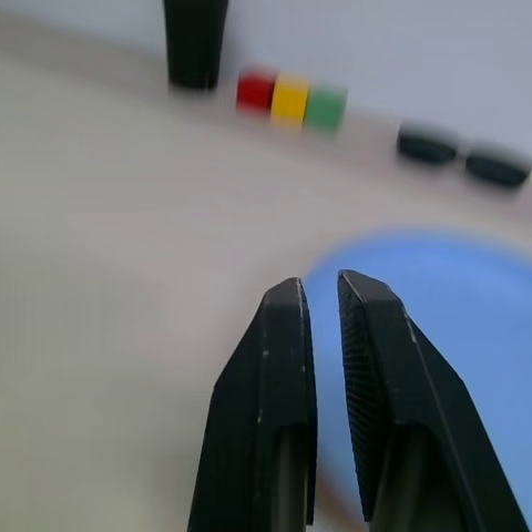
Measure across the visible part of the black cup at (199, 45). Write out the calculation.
Actual size ~ 6.7 cm
Edge pixels: (166, 45), (221, 45)
Size in the image = 221 - 166 = 55 px
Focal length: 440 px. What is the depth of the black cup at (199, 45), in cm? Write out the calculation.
Depth = focal length * actual size / size in the image = 440 * 6.7 / 55 = 53.6 cm
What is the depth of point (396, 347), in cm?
6.8
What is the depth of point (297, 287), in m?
0.087
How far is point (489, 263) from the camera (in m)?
0.274
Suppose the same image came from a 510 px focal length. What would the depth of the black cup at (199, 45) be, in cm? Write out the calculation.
Depth = focal length * actual size / size in the image = 510 * 6.7 / 55 = 62.1 cm
